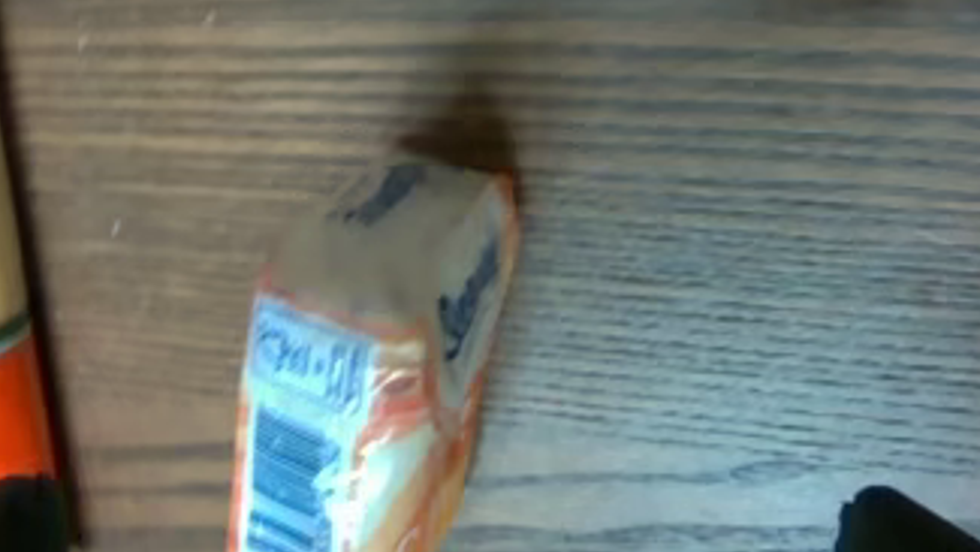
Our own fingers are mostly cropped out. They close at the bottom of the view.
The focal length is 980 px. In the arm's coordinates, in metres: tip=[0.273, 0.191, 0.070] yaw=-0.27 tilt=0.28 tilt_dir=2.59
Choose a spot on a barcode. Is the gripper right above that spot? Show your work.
Barcode: pixel (294, 453)
Going straight down, the gripper lands at: (580, 226)
Error right in the image ≈ -0.030 m
Error up in the image ≈ -0.015 m
Image right, in the arm's axes = (cos(yaw), sin(yaw)) = (cos(-0.27), sin(-0.27)) = (0.964, -0.267)
Image up, in the arm's axes = (-sin(yaw), cos(yaw)) = (0.267, 0.964)
Move = error right × image right + error up × image up = -0.030 × (0.964, -0.267) + (-0.015) × (0.267, 0.964) = (-0.033, -0.006) m
Target = tip + move = (0.273, 0.191) + (-0.033, -0.006) = (0.240, 0.185) m
Length of the move = √((-0.033)² + (-0.006)²) = 0.034 m
Lined up (within 0.02 m)? 0.034 ≥ 0.02, so no
